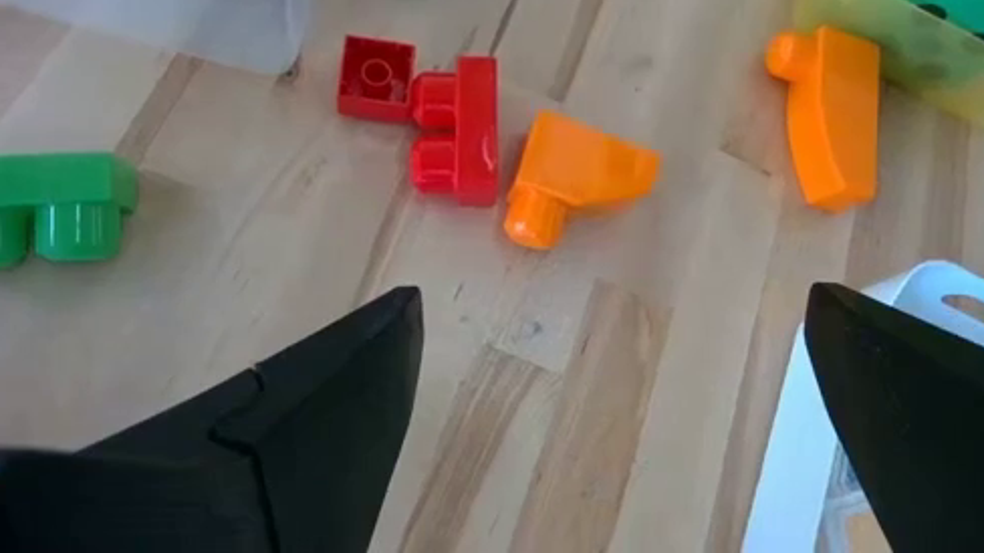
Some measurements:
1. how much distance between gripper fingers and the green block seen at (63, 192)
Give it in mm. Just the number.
237
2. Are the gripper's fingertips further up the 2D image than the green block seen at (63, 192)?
no
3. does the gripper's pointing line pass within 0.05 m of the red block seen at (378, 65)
no
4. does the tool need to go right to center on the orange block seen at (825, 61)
yes
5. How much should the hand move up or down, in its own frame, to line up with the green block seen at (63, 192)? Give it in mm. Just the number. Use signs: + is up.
-26
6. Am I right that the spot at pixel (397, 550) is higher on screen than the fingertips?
no
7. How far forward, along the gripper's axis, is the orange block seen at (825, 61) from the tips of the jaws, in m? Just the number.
0.263
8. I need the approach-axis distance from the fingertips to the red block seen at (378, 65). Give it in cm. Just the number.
20.3
